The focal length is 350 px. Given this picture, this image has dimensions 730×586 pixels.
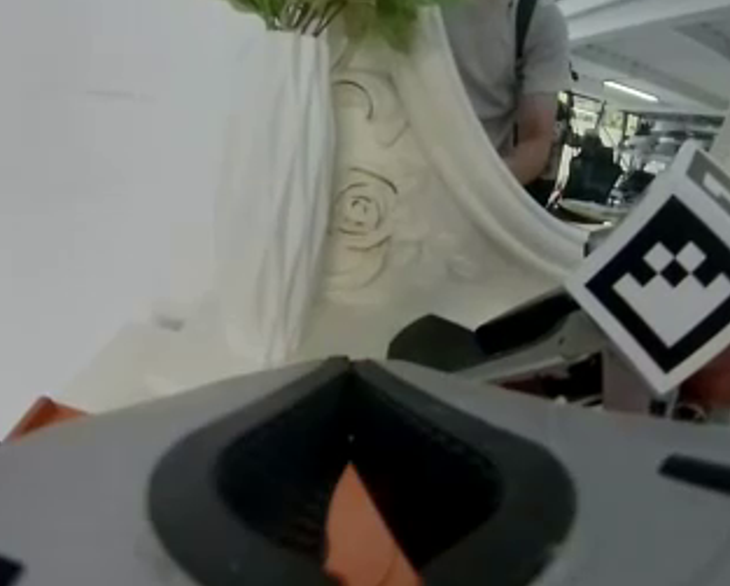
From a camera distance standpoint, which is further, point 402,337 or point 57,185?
point 57,185

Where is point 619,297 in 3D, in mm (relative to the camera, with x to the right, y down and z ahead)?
(103, 7, 130)

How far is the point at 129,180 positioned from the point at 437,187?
1.120 feet

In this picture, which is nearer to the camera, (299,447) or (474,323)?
(299,447)

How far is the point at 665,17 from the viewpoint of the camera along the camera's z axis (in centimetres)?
210.4

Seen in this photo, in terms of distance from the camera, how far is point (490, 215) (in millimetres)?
278

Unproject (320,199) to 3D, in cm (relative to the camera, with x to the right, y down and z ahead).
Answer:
(-2.6, -5.3, 19.8)

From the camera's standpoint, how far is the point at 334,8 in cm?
14.9

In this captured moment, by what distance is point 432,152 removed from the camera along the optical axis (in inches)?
9.96

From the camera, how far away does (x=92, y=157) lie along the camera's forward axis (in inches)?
13.08

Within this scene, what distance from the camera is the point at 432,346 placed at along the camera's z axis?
259 mm

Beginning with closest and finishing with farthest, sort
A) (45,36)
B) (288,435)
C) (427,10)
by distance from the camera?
(288,435) → (427,10) → (45,36)

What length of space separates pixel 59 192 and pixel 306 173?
0.406 metres

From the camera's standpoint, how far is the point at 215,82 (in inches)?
11.43

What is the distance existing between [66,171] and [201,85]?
0.227 meters

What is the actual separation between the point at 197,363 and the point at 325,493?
156 millimetres

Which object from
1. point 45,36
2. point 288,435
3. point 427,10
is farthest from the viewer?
point 45,36

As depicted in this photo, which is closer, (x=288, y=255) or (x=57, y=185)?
(x=288, y=255)

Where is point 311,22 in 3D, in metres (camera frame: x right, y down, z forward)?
(-0.030, -0.148, 0.155)

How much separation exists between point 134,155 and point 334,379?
0.377 metres

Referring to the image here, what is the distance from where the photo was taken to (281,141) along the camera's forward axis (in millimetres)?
169

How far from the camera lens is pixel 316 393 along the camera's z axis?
0.097m

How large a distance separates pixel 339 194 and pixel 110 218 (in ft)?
1.017
